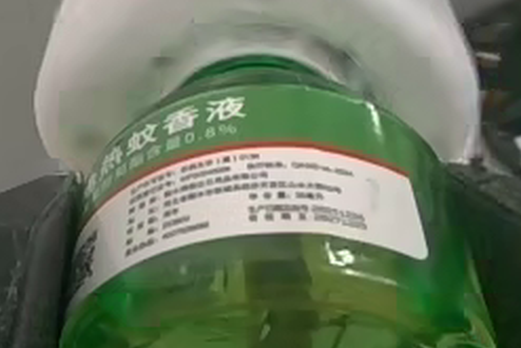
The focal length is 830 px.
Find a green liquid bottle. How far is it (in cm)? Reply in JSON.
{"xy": [281, 344], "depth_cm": 7.0}
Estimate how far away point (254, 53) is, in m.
0.095
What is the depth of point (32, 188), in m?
0.085
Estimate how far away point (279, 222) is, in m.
0.069
